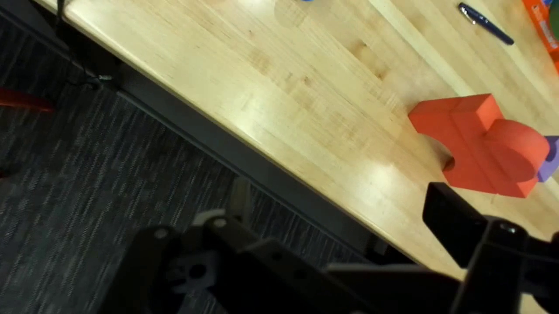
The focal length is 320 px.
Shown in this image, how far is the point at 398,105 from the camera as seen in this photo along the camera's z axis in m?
0.488

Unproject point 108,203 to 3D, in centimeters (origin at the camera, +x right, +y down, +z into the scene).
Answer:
(-71.3, 19.3, 133.4)

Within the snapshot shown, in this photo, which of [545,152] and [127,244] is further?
[127,244]

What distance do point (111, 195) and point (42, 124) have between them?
1.226ft

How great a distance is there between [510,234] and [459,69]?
1.647 ft

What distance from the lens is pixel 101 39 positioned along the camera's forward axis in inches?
13.69

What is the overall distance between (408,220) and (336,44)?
290 mm

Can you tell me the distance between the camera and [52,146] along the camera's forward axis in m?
1.253

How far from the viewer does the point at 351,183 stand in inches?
18.32

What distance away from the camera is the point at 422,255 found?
0.517 metres

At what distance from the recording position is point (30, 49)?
1.201m

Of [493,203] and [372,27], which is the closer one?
[372,27]

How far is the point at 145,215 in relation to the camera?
1.390 metres

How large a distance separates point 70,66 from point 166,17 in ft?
3.748

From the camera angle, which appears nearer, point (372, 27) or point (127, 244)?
point (372, 27)

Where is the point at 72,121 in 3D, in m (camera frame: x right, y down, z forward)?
(-0.823, -0.144, 1.274)

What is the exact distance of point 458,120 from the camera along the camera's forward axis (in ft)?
1.370
